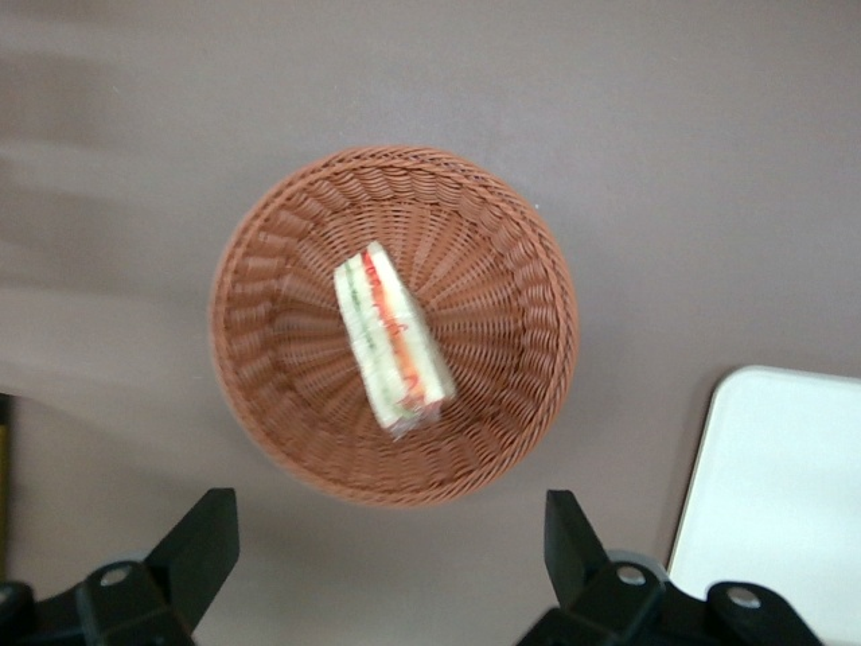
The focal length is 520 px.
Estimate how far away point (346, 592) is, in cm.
52.2
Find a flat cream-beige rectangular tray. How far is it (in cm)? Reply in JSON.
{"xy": [787, 505], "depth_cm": 49.4}
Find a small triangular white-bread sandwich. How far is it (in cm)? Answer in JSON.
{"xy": [390, 342], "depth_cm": 36.4}
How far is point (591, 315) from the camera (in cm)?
46.2
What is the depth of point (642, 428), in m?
0.482
